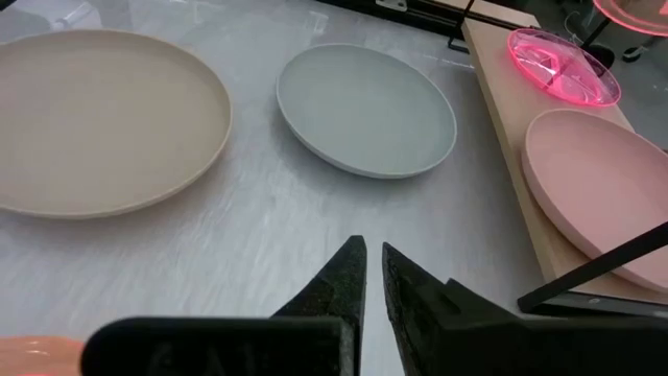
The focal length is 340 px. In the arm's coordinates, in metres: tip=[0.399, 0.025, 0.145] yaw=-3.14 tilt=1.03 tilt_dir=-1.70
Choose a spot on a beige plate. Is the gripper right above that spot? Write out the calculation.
Beige plate: pixel (117, 108)
Spot straight below the gripper: (305, 350)
Gap right in the image ≈ -0.176 m
Gap up in the image ≈ 0.180 m
Image right, in the arm's axes = (cos(yaw), sin(yaw)) = (cos(-3.14), sin(-3.14)) = (-1.000, -0.002)
Image up, in the arm's axes = (-sin(yaw), cos(yaw)) = (0.002, -1.000)
Move = gap right × image right + gap up × image up = -0.176 × (-1.000, -0.002) + 0.180 × (0.002, -1.000) = (0.176, -0.180) m
Goal = tip + move = (0.399, 0.025) + (0.176, -0.180) = (0.575, -0.155) m
Length of the move = √(0.176² + (-0.180)²) = 0.252 m
Lined up (within 0.02 m)? 0.252 ≥ 0.02, so no
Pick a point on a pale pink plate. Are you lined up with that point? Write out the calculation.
Pale pink plate: pixel (595, 166)
Spot straight below the gripper: (305, 350)
Gap right in the image ≈ 0.276 m
Gap up in the image ≈ 0.174 m
Image right, in the arm's axes = (cos(yaw), sin(yaw)) = (cos(-3.14), sin(-3.14)) = (-1.000, -0.002)
Image up, in the arm's axes = (-sin(yaw), cos(yaw)) = (0.002, -1.000)
Move = gap right × image right + gap up × image up = 0.276 × (-1.000, -0.002) + 0.174 × (0.002, -1.000) = (-0.276, -0.175) m
Goal = tip + move = (0.399, 0.025) + (-0.276, -0.175) = (0.123, -0.150) m
Length of the move = √((-0.276)² + (-0.175)²) = 0.327 m
Lined up (within 0.02 m)? 0.327 ≥ 0.02, so no
